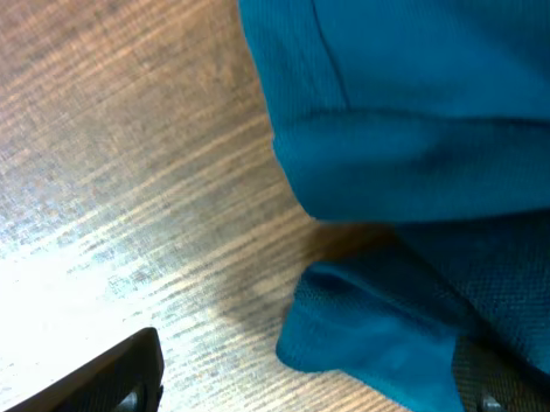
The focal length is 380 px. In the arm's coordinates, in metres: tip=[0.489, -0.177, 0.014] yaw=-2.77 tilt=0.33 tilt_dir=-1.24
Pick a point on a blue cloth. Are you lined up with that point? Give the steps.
Blue cloth: at (481, 118)
Where the gripper would land: (315, 331)
Gap right in the picture: about 0.045 m
Gap up in the picture: about 0.059 m
Picture right, in the arm's axes = (cos(yaw), sin(yaw)) = (cos(-2.77), sin(-2.77)) = (-0.932, -0.363)
Picture up, in the arm's axes = (-sin(yaw), cos(yaw)) = (0.363, -0.932)
Move = gap right * picture right + gap up * picture up = 0.045 * (-0.932, -0.363) + 0.059 * (0.363, -0.932) = (-0.021, -0.071) m
Target = tip + move = (0.489, -0.177) + (-0.021, -0.071) = (0.468, -0.248) m
Distance to move = sqrt((-0.021)^2 + (-0.071)^2) = 0.074 m
Lined up (within 0.02 m)? 0.074 >= 0.02, so no
